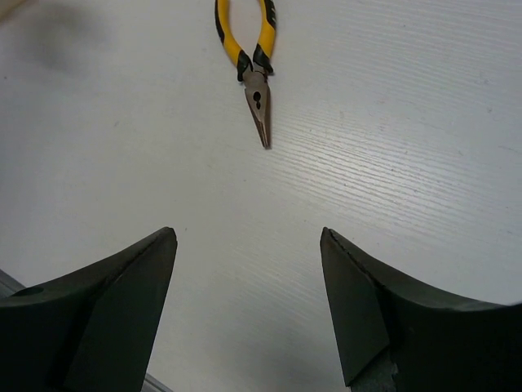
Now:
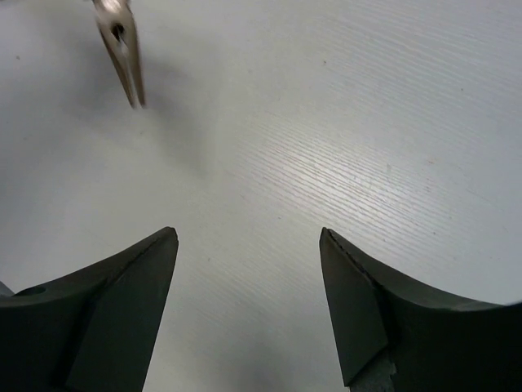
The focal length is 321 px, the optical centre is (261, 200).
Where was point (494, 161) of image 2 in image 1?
[445, 90]
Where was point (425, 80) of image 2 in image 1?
[368, 25]
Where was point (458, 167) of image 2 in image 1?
[410, 103]
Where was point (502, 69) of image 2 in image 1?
out of view
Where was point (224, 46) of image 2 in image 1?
[180, 31]
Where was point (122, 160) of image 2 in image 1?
[102, 153]
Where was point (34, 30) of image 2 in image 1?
[17, 51]
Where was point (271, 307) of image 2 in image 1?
[246, 265]
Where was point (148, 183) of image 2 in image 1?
[126, 169]
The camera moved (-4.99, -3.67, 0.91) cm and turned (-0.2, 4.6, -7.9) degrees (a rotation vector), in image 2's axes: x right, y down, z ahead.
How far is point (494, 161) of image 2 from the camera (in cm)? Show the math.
In image 1: (445, 90)
Lens distortion: small
Corrected for the turn = (445, 90) rotated by (0.2, -4.6, 7.9) degrees = (425, 117)
Shift in x = 425 - 494 = -69 px
Pixels from centre = 425 - 261 = 164 px
Depth = (focal length * move right - pixels from centre * move ahead) / shift = (321 * (-4.99) - 164 * 0.91) / (-69) = (-1601.79 - 149.24) / (-69) = -1751.03 / (-69) = 25.4 cm
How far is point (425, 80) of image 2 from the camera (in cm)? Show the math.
In image 1: (368, 25)
Lens distortion: small
Corrected for the turn = (368, 25) rotated by (0.2, -4.6, 7.9) degrees = (363, 42)
Shift in x = 363 - 425 = -62 px
Pixels from centre = 363 - 261 = 102 px
Depth = (focal length * move right - pixels from centre * move ahead) / shift = (321 * (-4.99) - 102 * 0.91) / (-62) = (-1601.79 - 92.82) / (-62) = -1694.61 / (-62) = 27.3 cm
